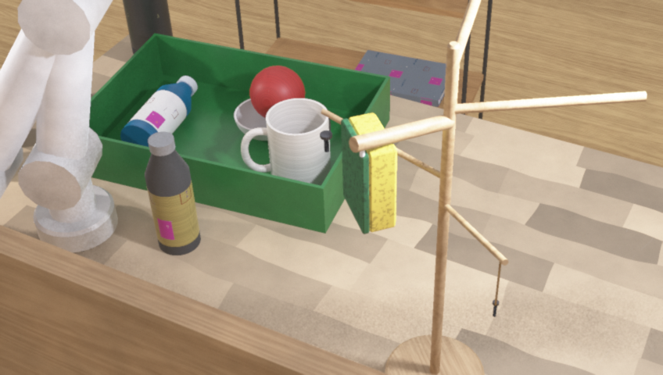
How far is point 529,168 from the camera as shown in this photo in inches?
51.51

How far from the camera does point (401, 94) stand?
2447mm

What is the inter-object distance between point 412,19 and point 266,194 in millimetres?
2273

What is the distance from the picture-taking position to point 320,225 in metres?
1.216

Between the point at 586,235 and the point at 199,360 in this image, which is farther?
the point at 586,235

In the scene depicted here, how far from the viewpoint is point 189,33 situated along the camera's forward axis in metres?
3.357

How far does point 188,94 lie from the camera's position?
55.06 inches

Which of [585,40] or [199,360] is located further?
[585,40]

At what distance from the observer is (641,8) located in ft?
11.104

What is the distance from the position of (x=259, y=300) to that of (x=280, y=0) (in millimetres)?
2518

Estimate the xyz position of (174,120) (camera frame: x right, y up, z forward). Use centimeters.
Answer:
(-22.3, 9.5, 135.9)

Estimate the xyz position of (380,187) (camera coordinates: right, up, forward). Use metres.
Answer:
(0.041, 0.000, 0.798)

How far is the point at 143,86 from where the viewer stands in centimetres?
146.0

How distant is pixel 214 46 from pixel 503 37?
201.2 centimetres

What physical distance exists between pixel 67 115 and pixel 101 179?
23.9cm

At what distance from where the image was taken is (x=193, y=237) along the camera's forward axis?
119.5cm
